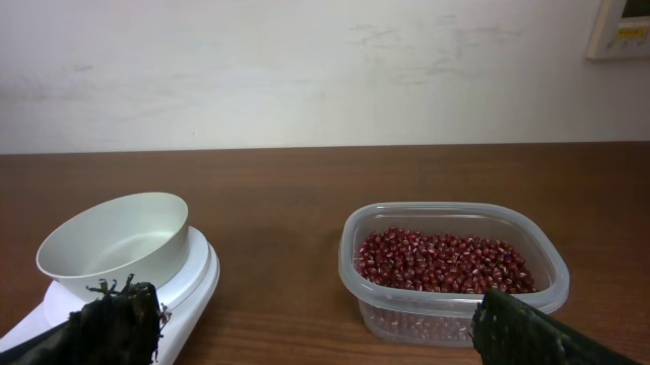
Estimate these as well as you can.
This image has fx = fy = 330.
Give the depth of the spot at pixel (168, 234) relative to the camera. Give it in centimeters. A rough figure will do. 34 centimeters
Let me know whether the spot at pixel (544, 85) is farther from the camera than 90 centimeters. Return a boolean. False
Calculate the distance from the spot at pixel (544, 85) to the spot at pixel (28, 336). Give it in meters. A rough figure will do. 0.72 meters
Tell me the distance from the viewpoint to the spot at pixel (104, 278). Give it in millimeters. 243 millimeters
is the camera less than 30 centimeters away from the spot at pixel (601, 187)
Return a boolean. False
